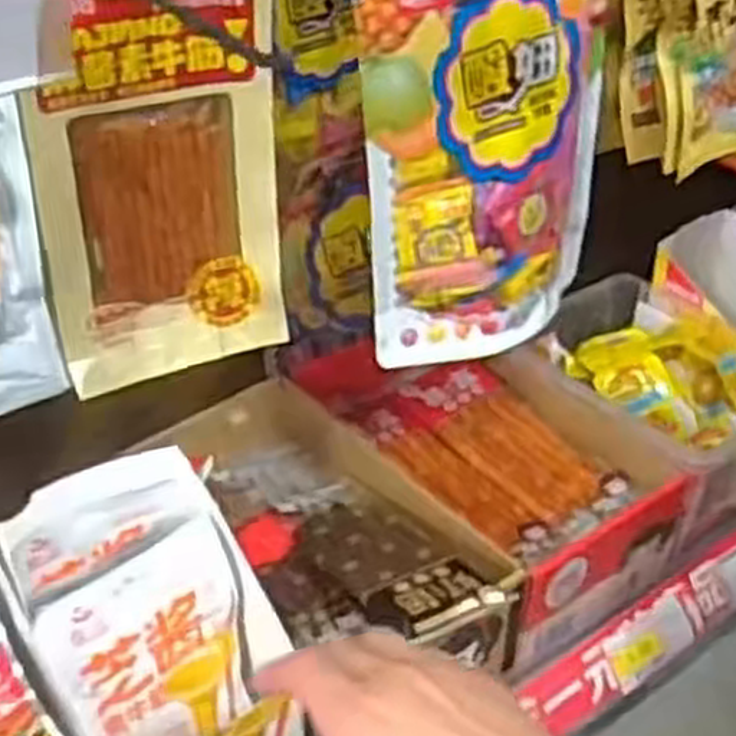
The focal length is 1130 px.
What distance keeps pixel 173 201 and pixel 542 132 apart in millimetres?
225

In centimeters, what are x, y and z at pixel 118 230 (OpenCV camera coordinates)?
(-12.4, -6.9, 56.1)

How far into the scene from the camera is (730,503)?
82.1 centimetres

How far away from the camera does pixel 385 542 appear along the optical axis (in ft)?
2.31

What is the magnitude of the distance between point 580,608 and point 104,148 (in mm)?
420

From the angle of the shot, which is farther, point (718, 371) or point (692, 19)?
point (718, 371)

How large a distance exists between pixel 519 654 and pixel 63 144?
421mm

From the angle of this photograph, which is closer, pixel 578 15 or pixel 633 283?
pixel 578 15

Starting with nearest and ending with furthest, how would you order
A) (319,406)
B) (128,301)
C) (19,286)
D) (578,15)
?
(19,286), (128,301), (578,15), (319,406)

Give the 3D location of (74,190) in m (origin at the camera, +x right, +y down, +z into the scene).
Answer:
(-0.141, -0.085, 0.538)

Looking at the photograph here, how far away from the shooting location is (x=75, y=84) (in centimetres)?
51.0

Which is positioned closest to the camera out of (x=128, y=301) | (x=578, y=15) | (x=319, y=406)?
(x=128, y=301)

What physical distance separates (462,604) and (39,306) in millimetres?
292

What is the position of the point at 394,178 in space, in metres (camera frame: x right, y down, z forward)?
(0.015, -0.105, 0.621)

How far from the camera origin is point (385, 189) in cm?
62.4

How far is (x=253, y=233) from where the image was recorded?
590mm

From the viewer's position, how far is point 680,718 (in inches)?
34.68

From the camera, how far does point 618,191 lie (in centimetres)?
93.6

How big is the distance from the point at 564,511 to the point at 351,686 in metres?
0.35

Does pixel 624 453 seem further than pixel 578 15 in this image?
Yes

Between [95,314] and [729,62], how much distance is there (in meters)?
0.42

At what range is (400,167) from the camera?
61.7cm

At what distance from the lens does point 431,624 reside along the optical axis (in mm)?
633
